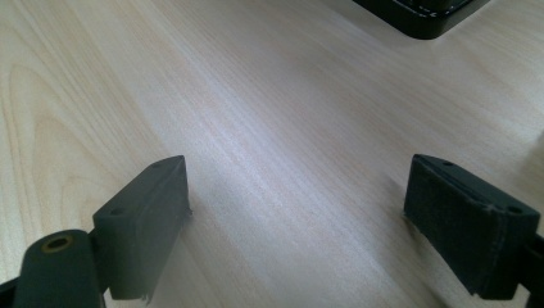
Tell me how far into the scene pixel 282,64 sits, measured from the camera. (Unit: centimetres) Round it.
14 centimetres
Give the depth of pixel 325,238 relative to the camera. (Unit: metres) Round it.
0.10 metres
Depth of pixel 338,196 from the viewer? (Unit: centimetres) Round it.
10 centimetres
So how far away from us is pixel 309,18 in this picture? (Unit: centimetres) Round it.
15 centimetres
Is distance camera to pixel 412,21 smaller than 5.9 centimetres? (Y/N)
N
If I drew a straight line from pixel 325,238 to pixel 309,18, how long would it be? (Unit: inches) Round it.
5 inches
